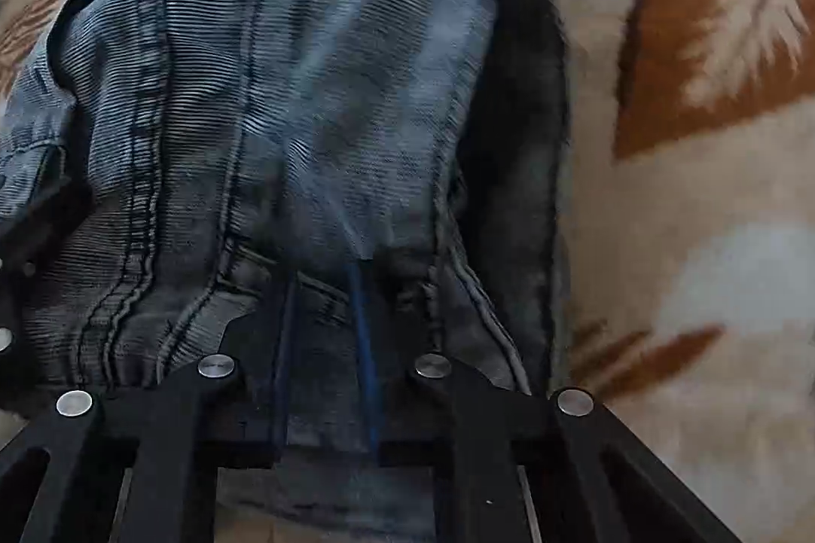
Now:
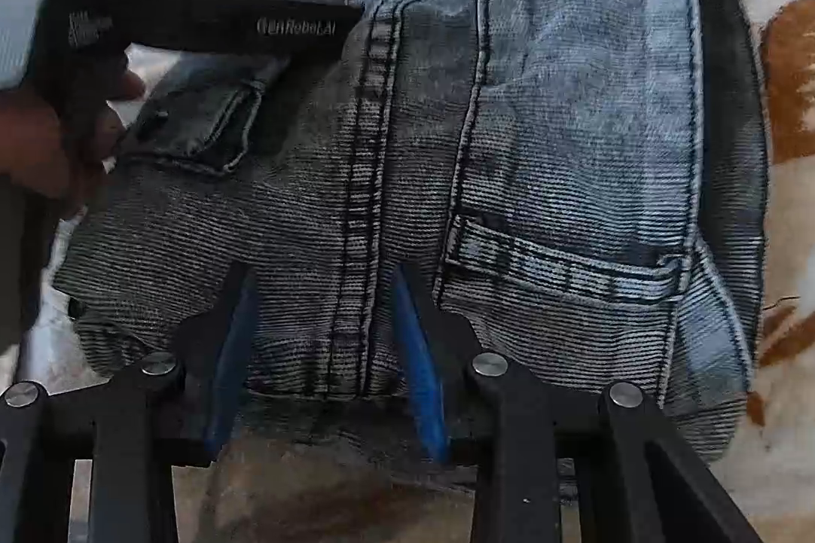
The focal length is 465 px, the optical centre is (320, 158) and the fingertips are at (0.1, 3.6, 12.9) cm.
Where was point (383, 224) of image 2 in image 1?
[159, 245]
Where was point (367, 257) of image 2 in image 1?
[143, 272]
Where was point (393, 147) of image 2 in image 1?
[168, 177]
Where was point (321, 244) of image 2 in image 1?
[106, 262]
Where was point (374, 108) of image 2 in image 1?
[146, 144]
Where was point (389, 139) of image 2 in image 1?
[164, 170]
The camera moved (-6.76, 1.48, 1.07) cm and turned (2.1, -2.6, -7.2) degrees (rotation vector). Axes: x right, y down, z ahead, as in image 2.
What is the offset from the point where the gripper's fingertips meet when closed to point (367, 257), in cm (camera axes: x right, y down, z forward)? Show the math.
Same point in image 1: (143, 272)
Lens distortion: too large to triangulate
Depth by eye ≈ 11.8 cm
Right of the camera = (x - centre x) * depth / focal length = (367 - 320) * 11.8 / 465 = 1.2 cm
Down from the camera = (y - centre y) * depth / focal length = (257 - 158) * 11.8 / 465 = 2.5 cm
From the fingertips = (right, down, depth) - fingertips = (1.2, 2.5, 11.8) - (0.1, 3.6, 12.9) = (1.1, -1.1, -1.1) cm
Between the fingers? maybe
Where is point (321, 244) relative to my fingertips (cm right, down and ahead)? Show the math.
Same point in image 1: (106, 262)
Lens distortion: too large to triangulate
Depth by eye ≈ 12.0 cm
Right of the camera = (x - centre x) * depth / focal length = (321 - 320) * 12.0 / 465 = 0.0 cm
Down from the camera = (y - centre y) * depth / focal length = (244 - 158) * 12.0 / 465 = 2.2 cm
From the fingertips = (right, down, depth) - fingertips = (0.0, 2.2, 12.0) - (0.1, 3.6, 12.9) = (-0.1, -1.4, -0.9) cm
Between the fingers? maybe
